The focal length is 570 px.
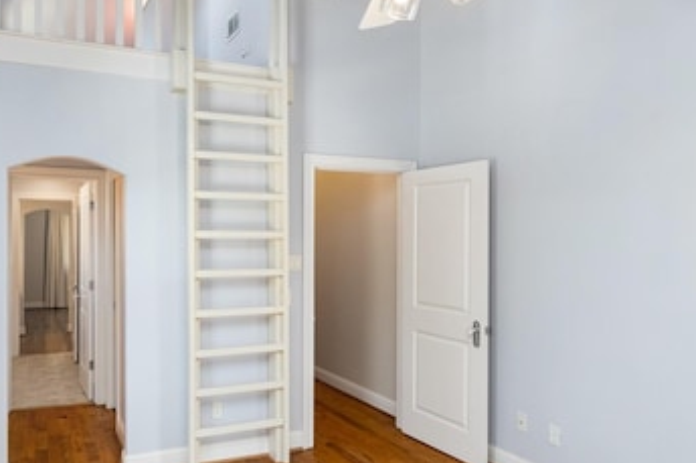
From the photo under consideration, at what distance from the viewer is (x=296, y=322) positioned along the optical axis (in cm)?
392

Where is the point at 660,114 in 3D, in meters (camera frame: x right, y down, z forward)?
(1.48, -0.57, 3.03)

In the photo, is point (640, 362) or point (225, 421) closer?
point (640, 362)

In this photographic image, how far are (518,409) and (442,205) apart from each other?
1.39 m

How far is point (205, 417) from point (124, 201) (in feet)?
4.97

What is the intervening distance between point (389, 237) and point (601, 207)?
1.97 m

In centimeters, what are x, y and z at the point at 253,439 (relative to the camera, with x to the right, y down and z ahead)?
(-66, 141, 378)

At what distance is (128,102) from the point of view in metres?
3.36

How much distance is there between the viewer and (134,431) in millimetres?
3379

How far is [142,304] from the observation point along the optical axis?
3.43 meters

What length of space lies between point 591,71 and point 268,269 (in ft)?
7.14

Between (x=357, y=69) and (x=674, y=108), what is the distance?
195cm

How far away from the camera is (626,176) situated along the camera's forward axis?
317 centimetres

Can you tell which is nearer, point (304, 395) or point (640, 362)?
point (640, 362)

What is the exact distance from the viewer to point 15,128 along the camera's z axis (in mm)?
3026

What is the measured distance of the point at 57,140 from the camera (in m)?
3.15

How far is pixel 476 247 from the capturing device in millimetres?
3829

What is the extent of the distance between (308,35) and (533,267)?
213 cm

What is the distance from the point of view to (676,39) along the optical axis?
295 centimetres

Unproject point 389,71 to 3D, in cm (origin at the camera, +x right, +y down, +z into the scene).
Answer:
(27, -117, 424)
